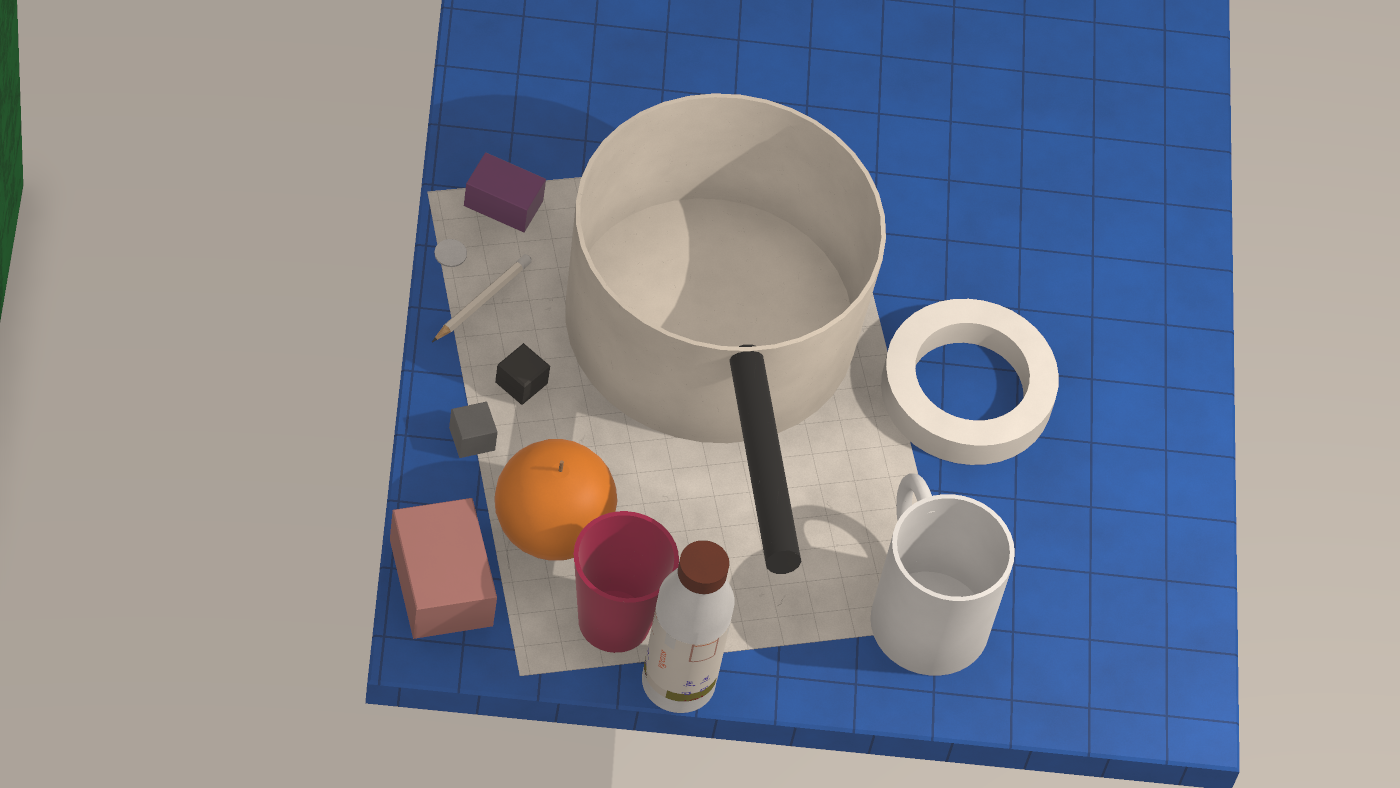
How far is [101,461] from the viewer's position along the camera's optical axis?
3.673m

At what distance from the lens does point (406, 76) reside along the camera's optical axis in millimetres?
3919

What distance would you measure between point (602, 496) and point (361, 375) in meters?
1.010

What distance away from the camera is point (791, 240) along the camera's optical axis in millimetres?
2953

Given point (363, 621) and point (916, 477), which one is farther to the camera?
point (363, 621)

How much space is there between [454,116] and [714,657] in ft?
1.569

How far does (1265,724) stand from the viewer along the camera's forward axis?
3.659 m

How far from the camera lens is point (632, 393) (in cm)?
284.4

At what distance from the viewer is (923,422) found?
9.394ft

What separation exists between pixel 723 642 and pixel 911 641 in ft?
0.434

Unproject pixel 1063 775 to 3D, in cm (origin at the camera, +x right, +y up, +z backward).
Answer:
(29.8, -31.2, -361.2)

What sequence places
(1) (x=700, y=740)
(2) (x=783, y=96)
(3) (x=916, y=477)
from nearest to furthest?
(3) (x=916, y=477), (2) (x=783, y=96), (1) (x=700, y=740)

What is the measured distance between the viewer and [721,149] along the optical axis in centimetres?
291.9

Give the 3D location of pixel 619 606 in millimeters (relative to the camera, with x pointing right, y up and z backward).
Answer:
(-49, -130, -2707)

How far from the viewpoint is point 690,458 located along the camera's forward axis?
2.857m

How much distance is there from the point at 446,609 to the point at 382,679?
0.060 meters

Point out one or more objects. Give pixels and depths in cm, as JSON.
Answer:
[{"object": "coin", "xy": [450, 253], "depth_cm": 292.0}, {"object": "pot", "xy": [724, 278], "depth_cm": 293.1}]

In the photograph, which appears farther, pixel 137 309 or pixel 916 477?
pixel 137 309
